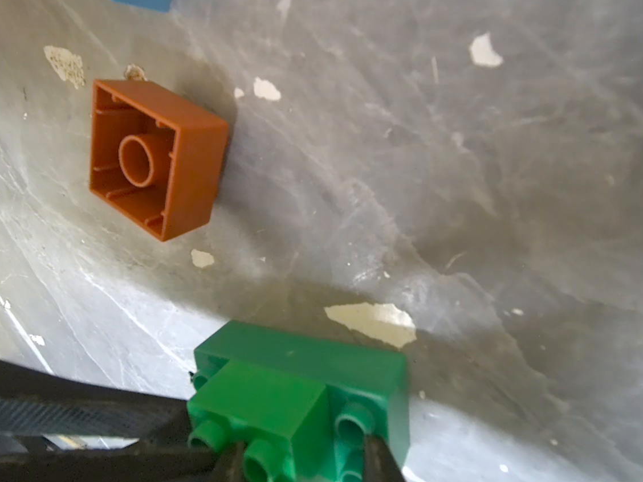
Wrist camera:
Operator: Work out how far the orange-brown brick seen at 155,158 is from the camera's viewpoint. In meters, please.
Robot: It's about 0.095 m away.
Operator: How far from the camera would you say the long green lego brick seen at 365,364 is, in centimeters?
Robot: It's 9.5 cm away.
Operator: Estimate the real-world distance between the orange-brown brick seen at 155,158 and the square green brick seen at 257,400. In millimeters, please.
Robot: Around 62 mm, point to point.
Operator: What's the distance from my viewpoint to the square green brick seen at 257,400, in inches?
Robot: 3.6 in or so.
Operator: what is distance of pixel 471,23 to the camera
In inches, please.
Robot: It's about 2.7 in away.
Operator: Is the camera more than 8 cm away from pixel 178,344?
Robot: yes
